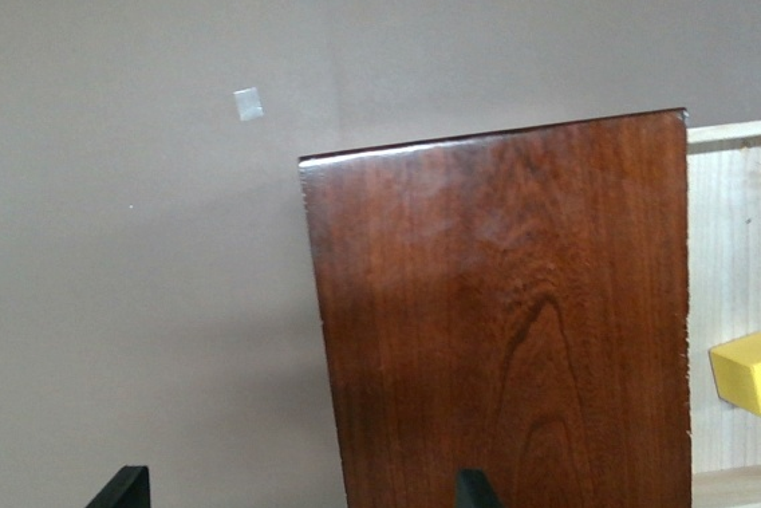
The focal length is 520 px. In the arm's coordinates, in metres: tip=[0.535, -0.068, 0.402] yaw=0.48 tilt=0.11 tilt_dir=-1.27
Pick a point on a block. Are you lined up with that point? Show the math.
Block: at (736, 359)
Going straight down, the gripper lands at: (327, 317)
Error right in the image: about 0.343 m
Error up in the image: about -0.061 m
Image right, in the arm's axes = (cos(yaw), sin(yaw)) = (cos(0.48), sin(0.48)) = (0.887, 0.462)
Image up, in the arm's axes = (-sin(yaw), cos(yaw)) = (-0.462, 0.887)
Move = error right * image right + error up * image up = 0.343 * (0.887, 0.462) + (-0.061) * (-0.462, 0.887) = (0.332, 0.104) m
Target = tip + move = (0.535, -0.068) + (0.332, 0.104) = (0.867, 0.036) m
Distance to move = sqrt(0.332^2 + 0.104^2) = 0.348 m
Lined up (within 0.02 m)? 0.348 >= 0.02, so no
